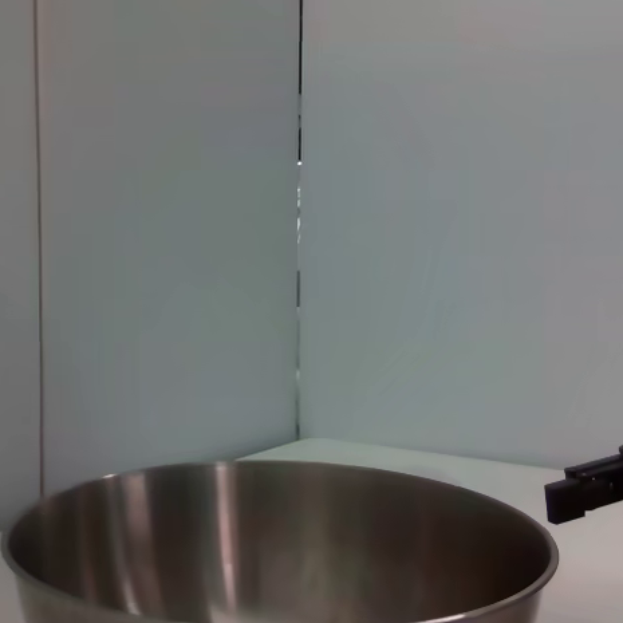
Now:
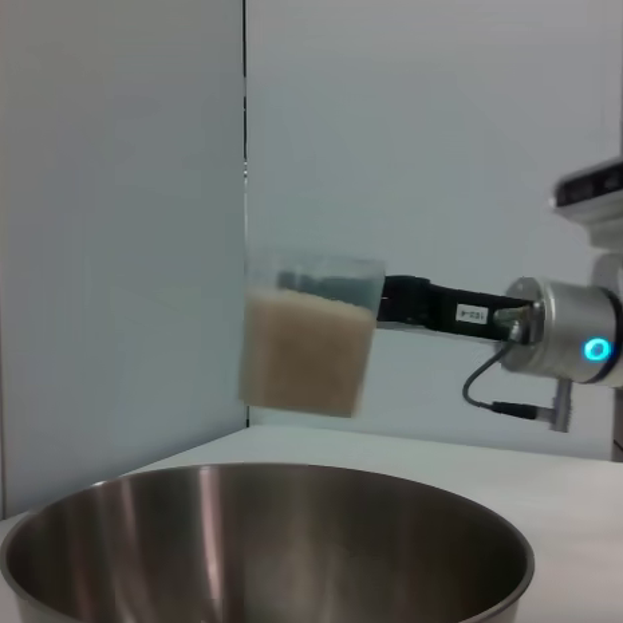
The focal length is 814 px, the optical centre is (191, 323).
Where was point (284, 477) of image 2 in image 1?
[303, 475]
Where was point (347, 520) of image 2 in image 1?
[366, 520]
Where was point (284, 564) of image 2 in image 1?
[302, 564]
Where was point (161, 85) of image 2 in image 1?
[206, 92]
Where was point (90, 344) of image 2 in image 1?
[130, 349]
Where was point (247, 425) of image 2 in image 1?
[297, 437]
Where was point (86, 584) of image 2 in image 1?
[94, 575]
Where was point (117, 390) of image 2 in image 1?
[158, 395]
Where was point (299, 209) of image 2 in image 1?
[348, 216]
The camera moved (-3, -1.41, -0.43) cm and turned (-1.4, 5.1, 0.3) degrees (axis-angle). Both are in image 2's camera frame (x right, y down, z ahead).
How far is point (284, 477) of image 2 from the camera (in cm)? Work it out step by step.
In image 1: (303, 475)
Lens distortion: small
Without the rotation = (303, 475) rotated by (1.4, -5.1, -0.3) degrees = (230, 453)
Parallax in x = 230 - 284 = -54 px
Pixels from centre = 230 - 191 = 39 px
Depth = (focal length * move right - pixels from centre * move ahead) / parallax = (814 * (-3) - 39 * (-0.43)) / (-54) = (-2442 - (-16.77)) / (-54) = -2425.23 / (-54) = 44.9 cm
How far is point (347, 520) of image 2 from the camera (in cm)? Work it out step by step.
In image 1: (366, 520)
Lens distortion: small
Without the rotation = (366, 520) rotated by (1.4, -5.1, -0.3) degrees = (292, 496)
Parallax in x = 292 - 347 = -55 px
Pixels from centre = 292 - 191 = 101 px
Depth = (focal length * move right - pixels from centre * move ahead) / parallax = (814 * (-3) - 101 * (-0.43)) / (-55) = (-2442 - (-43.43)) / (-55) = -2398.57 / (-55) = 43.6 cm
